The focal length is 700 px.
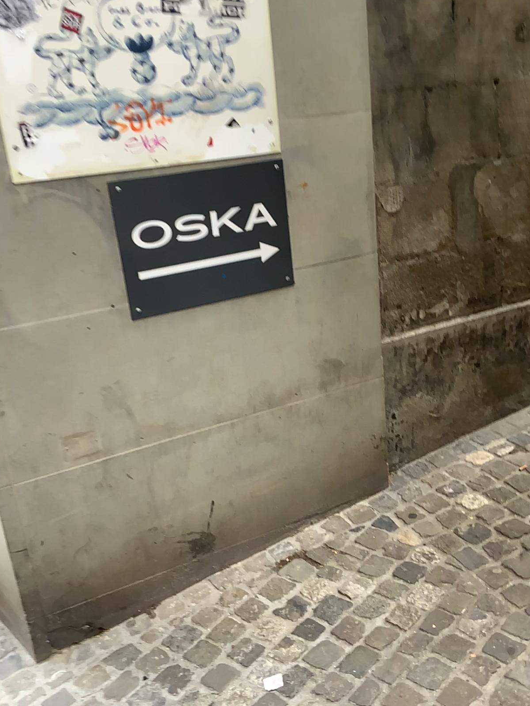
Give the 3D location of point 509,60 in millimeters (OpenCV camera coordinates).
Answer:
(911, -1088, 2637)

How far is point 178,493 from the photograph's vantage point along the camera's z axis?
7.61 ft

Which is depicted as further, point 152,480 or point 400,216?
point 400,216

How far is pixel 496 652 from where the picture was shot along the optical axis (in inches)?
74.2

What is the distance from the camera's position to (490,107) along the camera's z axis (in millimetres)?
2647

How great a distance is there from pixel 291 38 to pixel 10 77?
83cm

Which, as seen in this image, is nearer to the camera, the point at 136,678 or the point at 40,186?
the point at 40,186

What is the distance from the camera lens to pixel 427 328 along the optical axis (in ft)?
9.00

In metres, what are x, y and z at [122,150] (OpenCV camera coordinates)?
(-0.40, -0.57, 1.96)

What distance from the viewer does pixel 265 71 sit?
211cm

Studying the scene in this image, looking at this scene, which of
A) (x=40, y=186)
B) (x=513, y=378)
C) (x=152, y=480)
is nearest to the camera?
(x=40, y=186)

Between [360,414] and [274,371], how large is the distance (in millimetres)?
423

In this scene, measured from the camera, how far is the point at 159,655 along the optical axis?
2101mm

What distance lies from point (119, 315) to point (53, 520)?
658 millimetres

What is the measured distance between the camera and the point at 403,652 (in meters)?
1.93

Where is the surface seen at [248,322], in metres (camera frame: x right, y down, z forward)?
(-0.05, -0.10, 2.29)

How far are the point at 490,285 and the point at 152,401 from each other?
1491mm

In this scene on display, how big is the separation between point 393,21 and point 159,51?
893 mm

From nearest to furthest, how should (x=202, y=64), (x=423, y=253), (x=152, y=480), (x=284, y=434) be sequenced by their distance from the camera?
(x=202, y=64) < (x=152, y=480) < (x=284, y=434) < (x=423, y=253)

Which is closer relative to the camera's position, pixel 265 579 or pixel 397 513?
pixel 265 579

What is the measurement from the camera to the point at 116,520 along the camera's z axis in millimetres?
2230

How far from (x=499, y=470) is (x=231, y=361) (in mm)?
1151

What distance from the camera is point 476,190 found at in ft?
8.90
